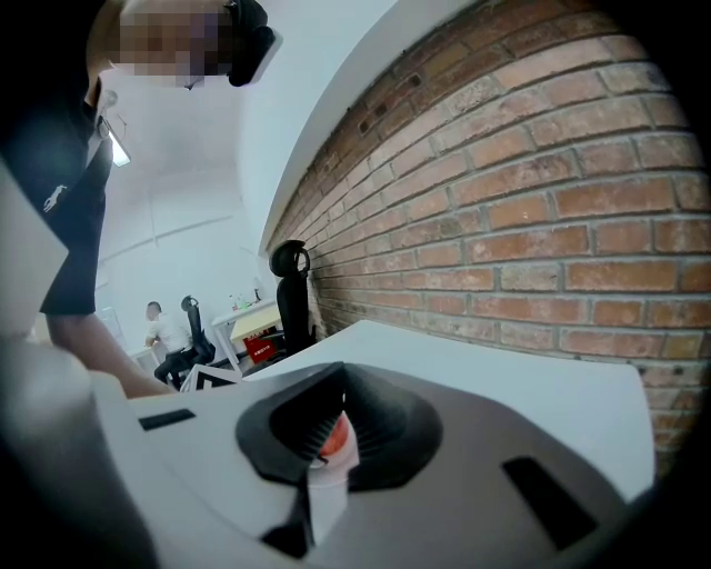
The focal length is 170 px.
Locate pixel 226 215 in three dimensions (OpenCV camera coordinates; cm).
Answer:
(-179.9, -95.4, 194.6)

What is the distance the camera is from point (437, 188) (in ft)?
0.993

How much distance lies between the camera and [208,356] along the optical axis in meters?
1.484

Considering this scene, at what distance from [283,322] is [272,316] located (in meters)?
0.667

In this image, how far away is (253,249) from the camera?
6.929 ft

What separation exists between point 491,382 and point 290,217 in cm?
118.3

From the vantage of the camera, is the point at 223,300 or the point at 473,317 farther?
the point at 223,300

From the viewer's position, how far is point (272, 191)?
74.2cm

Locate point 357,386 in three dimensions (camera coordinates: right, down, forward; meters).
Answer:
(0.002, 0.062, 0.091)

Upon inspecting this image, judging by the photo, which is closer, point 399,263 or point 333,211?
point 399,263

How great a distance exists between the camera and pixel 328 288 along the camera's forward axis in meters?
0.857

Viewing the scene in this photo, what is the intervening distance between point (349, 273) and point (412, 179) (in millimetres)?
411

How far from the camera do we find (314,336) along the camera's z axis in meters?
0.878

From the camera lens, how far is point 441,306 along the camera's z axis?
0.381 metres

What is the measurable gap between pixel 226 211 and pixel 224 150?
946mm

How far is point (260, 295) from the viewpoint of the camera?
2.128 meters

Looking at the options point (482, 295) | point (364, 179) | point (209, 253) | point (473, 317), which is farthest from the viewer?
point (209, 253)

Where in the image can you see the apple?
(334, 435)
